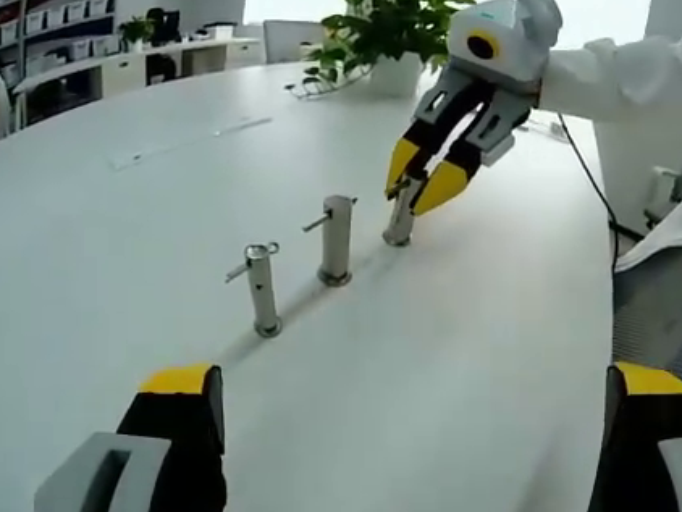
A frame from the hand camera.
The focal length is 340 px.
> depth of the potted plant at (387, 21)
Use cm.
I'd estimate 69.4 cm.
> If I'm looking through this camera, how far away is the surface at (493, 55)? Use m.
The depth is 0.198 m.
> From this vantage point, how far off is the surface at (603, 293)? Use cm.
Its depth is about 25.4 cm.
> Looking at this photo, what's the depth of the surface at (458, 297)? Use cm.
About 25.1 cm.
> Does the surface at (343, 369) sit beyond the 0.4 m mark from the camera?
nope
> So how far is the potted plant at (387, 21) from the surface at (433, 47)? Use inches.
The distance is about 5.4 in.
